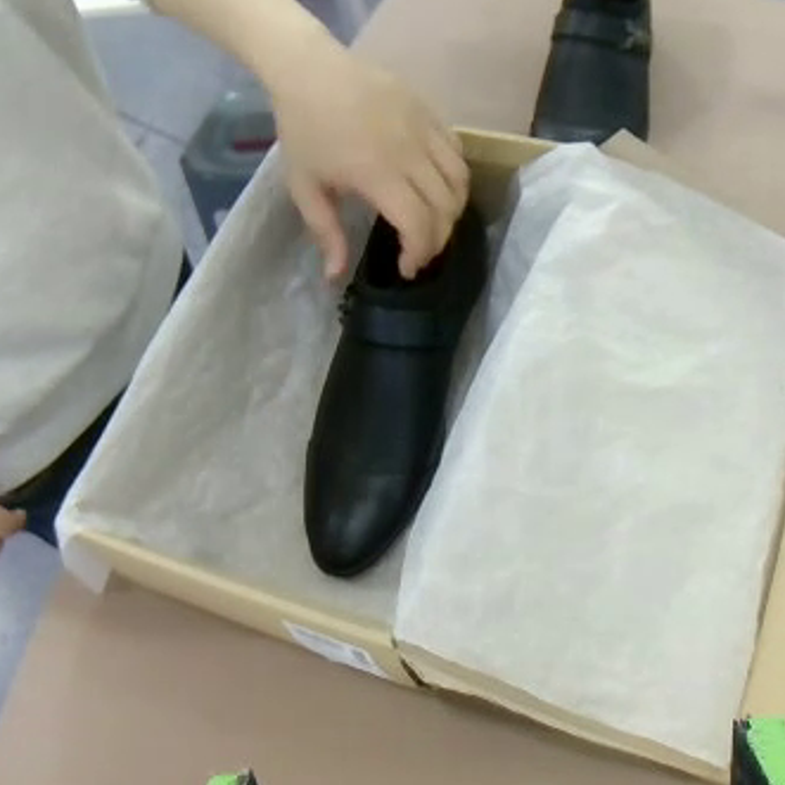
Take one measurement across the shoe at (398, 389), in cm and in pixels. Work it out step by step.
Actual size ≈ 7.3 cm
Endpoints: (328, 372), (445, 402)
Size in pixels = √((445 - 328)² + (402 - 372)²) = 121 px
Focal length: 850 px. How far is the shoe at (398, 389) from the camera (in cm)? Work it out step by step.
Distance = focal length × actual size / size in pixels = 850 × 7.3 / 121 = 51.3 cm
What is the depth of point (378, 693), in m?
0.497
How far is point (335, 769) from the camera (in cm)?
48.1
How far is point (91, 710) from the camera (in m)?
0.508
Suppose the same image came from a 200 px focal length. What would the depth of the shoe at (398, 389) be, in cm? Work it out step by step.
Distance = focal length × actual size / size in pixels = 200 × 7.3 / 121 = 12.1 cm
